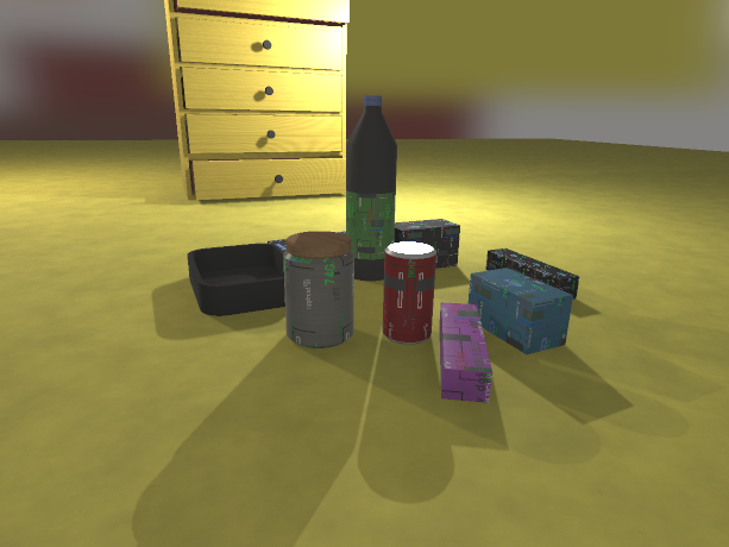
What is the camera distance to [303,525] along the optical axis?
0.350 metres

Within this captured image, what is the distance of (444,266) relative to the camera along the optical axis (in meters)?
0.935

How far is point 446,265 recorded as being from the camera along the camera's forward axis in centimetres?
93.6

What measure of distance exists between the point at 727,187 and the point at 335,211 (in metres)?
1.819

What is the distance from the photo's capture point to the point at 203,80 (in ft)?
4.882

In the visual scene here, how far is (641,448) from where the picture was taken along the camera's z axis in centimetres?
43.3

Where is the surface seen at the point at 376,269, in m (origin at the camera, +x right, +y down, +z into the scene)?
(0.021, -0.008, 0.849)

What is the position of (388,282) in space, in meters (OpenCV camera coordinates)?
(0.030, 0.011, 0.608)

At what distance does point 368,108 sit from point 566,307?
442mm

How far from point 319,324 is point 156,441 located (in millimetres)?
223

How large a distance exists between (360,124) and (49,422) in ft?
1.938

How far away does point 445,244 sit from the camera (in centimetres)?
92.0

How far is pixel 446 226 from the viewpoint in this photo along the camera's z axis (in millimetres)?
909

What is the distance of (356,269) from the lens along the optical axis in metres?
0.854

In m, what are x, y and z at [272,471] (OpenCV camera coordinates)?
(-0.076, 0.164, 0.401)

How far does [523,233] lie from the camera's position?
1.214 m

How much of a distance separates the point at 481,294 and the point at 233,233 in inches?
27.70

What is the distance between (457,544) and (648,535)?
13.9cm
